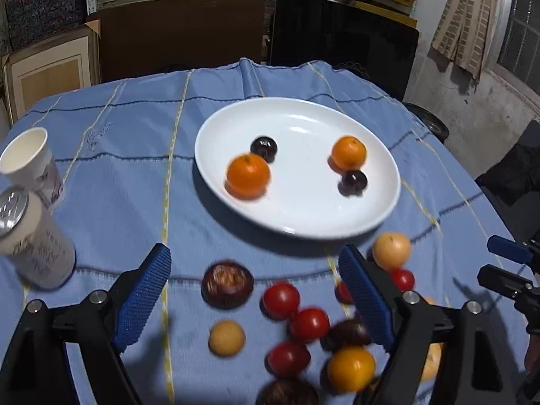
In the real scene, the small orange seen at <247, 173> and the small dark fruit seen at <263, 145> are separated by 0.063 metres, point to point.
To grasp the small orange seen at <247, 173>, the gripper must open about 0.044 metres.
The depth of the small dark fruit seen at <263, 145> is 0.295 metres.
